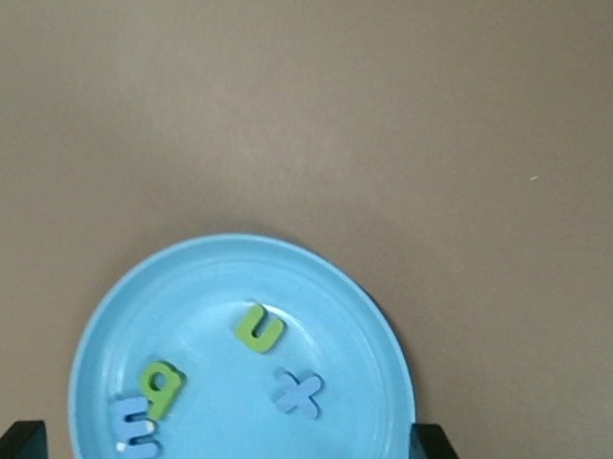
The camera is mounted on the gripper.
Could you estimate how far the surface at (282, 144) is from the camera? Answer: 37.4 centimeters
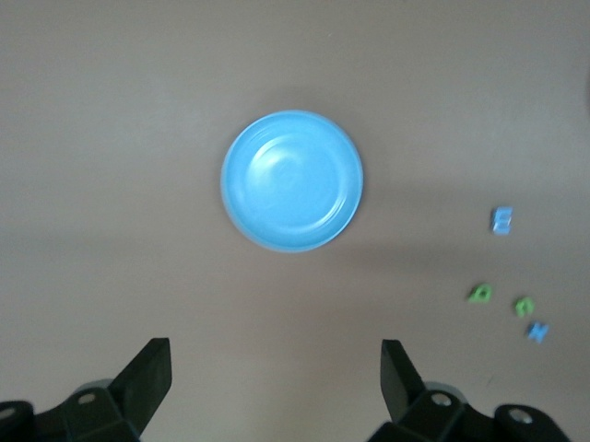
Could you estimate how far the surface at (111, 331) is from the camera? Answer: 58.8 centimeters
